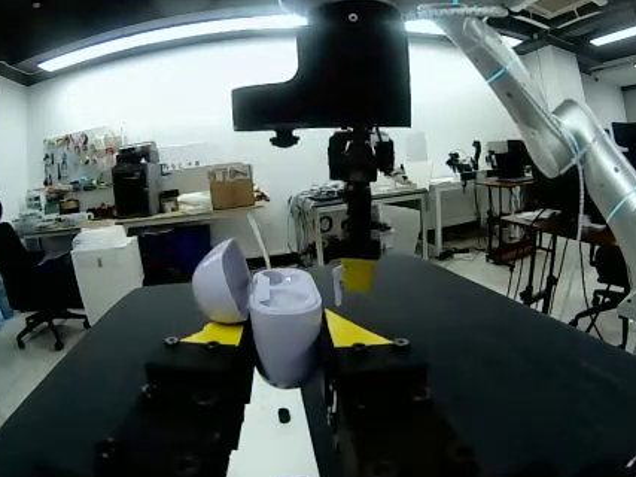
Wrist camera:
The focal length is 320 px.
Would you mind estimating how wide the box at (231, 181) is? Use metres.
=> 0.332
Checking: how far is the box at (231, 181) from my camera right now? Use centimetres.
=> 244.7
